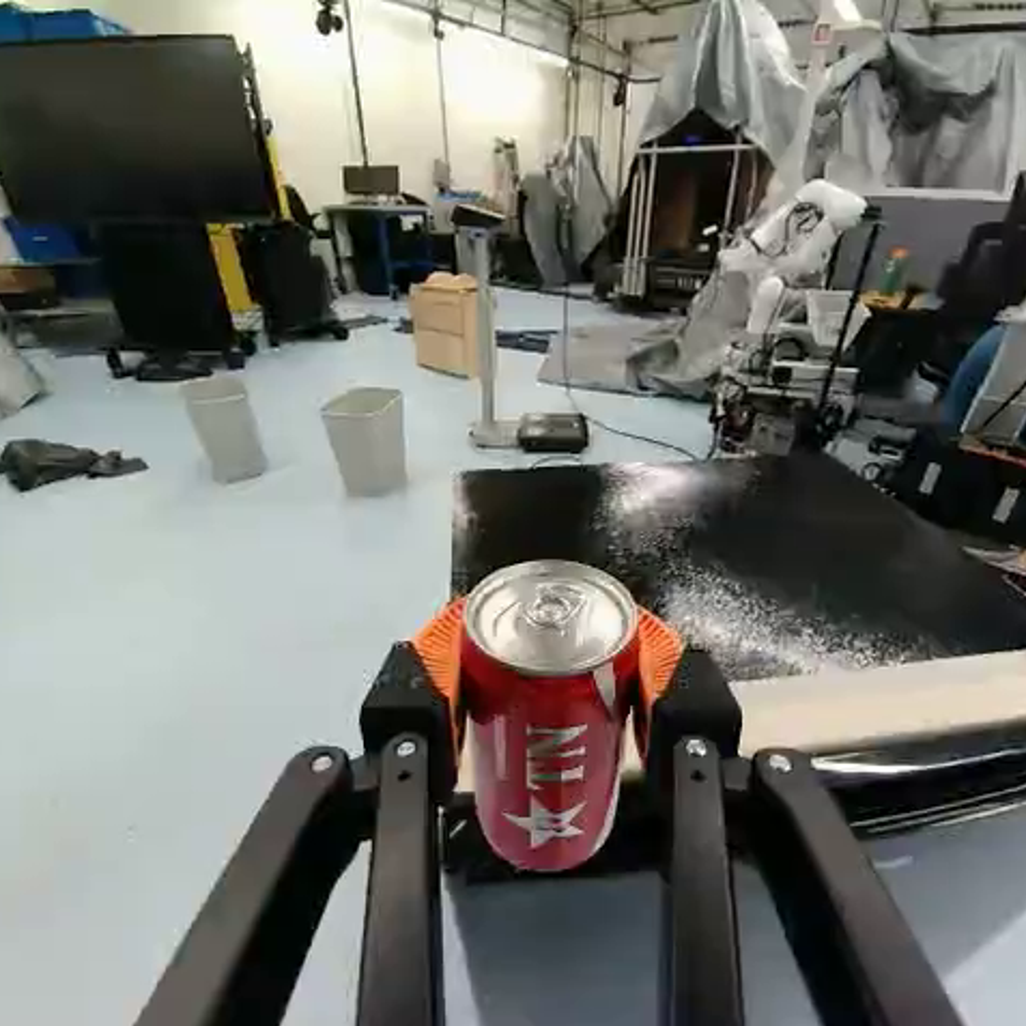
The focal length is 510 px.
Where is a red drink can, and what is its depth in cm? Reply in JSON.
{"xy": [538, 758], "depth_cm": 16.9}
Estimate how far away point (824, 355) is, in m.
2.24
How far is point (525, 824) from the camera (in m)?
0.19
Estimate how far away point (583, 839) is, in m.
0.19
